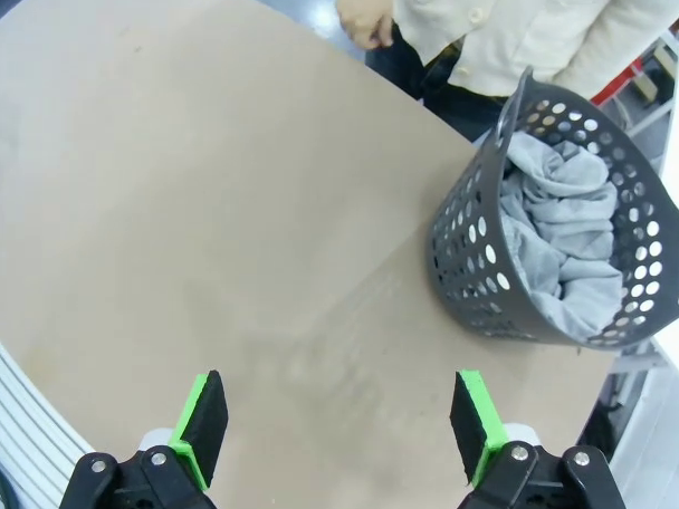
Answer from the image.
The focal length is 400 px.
Which lies at a shorter distance from the camera: the surface at (582,274) or the surface at (307,209)?
Answer: the surface at (582,274)
Is the surface at (629,389) more remote from the camera than the surface at (314,240)? Return a boolean.
Answer: true
Guess how far the surface at (372,167) is from the lens. Give it in cm. A rough figure will do.
Answer: approx. 48 cm
What depth would a depth sensor at the camera report for the surface at (21,293), in cm? A rough figure will do.
Answer: approx. 37 cm
Guess how far the surface at (64,354) is from the lens. Give it in cm. A rough figure will do.
Answer: approx. 36 cm
